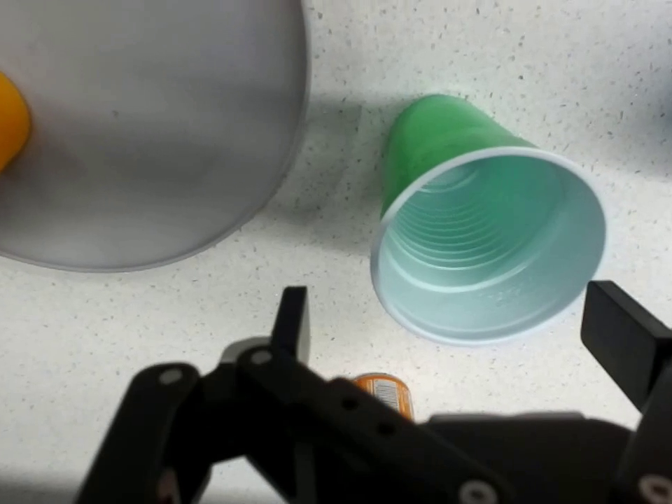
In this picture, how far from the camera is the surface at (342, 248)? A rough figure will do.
335 millimetres
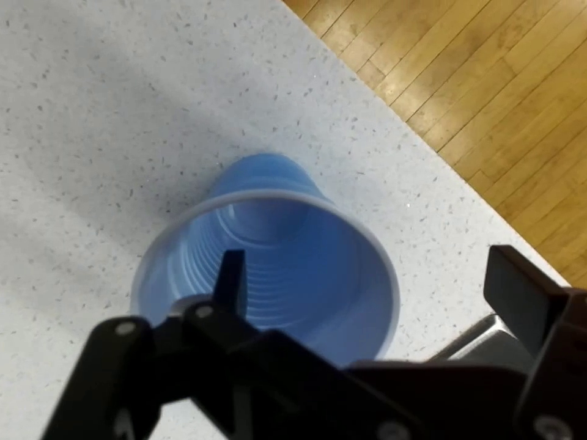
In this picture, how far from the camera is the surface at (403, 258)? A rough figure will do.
283 millimetres
